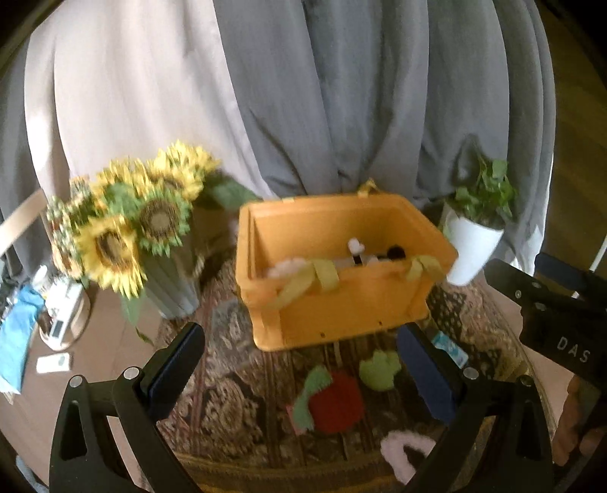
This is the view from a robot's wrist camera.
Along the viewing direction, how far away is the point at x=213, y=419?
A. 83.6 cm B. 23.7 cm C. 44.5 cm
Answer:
B. 23.7 cm
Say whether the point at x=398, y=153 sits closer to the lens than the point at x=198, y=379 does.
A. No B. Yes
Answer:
A. No
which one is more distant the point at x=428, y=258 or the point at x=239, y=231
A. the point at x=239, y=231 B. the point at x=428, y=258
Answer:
A. the point at x=239, y=231
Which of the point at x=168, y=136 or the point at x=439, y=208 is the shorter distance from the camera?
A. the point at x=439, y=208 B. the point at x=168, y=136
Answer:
B. the point at x=168, y=136
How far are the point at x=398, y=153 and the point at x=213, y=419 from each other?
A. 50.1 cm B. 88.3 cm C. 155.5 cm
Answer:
A. 50.1 cm
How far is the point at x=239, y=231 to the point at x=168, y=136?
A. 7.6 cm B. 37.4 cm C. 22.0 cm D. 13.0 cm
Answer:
C. 22.0 cm
